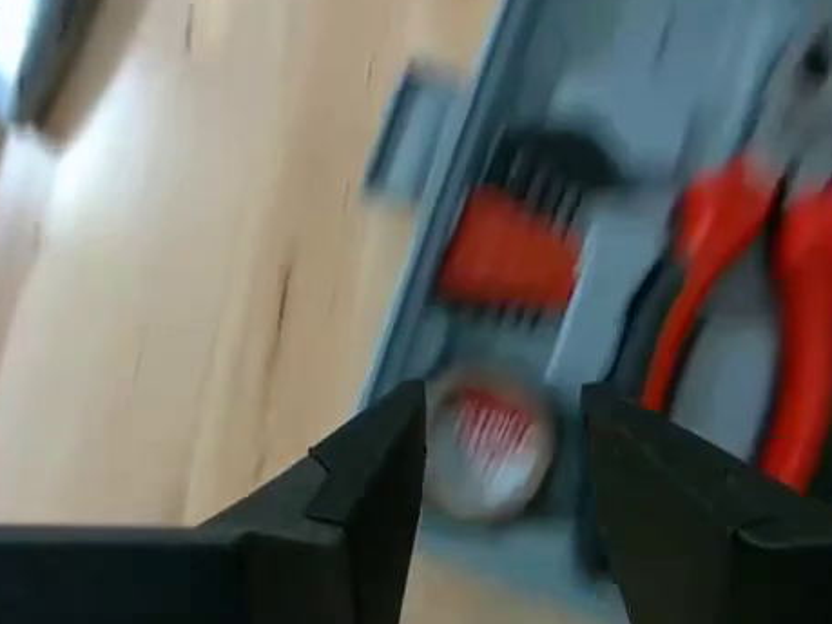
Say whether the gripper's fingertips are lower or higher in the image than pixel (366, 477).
higher
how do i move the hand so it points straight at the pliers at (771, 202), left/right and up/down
right 6.7 centimetres, up 3.0 centimetres
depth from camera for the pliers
approximately 14.4 centimetres
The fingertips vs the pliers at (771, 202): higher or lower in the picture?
lower
